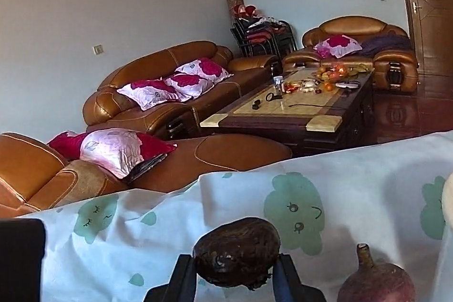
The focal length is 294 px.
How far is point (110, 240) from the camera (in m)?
0.22
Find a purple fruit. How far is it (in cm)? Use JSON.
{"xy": [376, 299], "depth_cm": 13.8}
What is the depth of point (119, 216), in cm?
24.1
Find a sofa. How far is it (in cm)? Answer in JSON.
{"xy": [37, 173], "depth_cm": 100.0}
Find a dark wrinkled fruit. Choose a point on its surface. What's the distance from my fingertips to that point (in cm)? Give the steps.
Where the fingertips would meet: pixel (234, 268), depth ~ 12.9 cm
Dark wrinkled fruit: pixel (237, 251), depth ~ 12.1 cm
Forward = object depth - fingertip depth = 12.1 - 12.9 = -0.8 cm
Right of the fingertips ~ 0.1 cm
Down from the fingertips ~ -1.0 cm
Straight-line distance = sqrt(forward**2 + right**2 + down**2) = sqrt((-0.8)**2 + 0.1**2 + (-1.0)**2) = 1.3 cm
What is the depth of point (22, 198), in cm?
91.8
